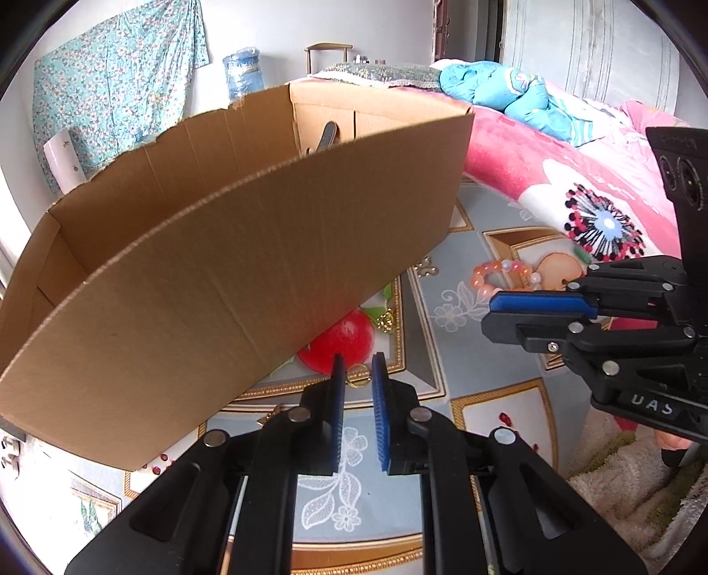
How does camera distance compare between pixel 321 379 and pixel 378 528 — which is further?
pixel 321 379

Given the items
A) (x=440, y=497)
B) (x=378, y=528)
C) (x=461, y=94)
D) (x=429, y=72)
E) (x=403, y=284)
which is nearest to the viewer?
(x=440, y=497)

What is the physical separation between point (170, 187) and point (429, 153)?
0.246 meters

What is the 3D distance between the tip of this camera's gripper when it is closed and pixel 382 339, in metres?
0.039

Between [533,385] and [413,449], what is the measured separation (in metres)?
0.116

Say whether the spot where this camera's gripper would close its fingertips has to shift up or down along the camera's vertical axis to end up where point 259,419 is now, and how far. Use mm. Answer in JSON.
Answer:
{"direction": "down", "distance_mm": 32}

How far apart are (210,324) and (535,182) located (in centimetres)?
37.2

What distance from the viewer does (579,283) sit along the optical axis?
10.7cm

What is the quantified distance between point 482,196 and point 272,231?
24.7 centimetres

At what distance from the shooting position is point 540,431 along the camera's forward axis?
118mm

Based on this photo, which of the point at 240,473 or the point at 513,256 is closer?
the point at 240,473

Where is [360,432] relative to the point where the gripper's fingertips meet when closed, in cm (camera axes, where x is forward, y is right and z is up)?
(-0.1, 0.4, -3.5)

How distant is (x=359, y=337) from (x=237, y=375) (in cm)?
7.6

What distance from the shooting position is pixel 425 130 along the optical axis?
0.109m

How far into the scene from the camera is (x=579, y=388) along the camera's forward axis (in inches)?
5.13

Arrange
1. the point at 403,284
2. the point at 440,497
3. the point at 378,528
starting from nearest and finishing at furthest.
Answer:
the point at 440,497, the point at 378,528, the point at 403,284

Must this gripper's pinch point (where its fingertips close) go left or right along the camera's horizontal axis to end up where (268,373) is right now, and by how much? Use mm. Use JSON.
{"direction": "left", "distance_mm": 49}

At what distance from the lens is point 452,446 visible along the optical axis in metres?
0.063

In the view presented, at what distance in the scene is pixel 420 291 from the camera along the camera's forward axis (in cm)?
18.6

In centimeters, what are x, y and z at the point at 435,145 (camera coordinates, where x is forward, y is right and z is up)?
(12.2, 4.2, 8.0)

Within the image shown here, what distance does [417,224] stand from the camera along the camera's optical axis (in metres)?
0.164

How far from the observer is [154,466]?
108 mm

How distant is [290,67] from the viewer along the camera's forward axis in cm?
146.0

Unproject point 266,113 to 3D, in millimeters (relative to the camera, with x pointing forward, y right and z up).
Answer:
(238, -97, 203)

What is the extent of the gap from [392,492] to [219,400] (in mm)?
102

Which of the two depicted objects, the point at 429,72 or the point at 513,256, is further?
the point at 429,72

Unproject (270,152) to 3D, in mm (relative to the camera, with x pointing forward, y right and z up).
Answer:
(274, -98, 169)
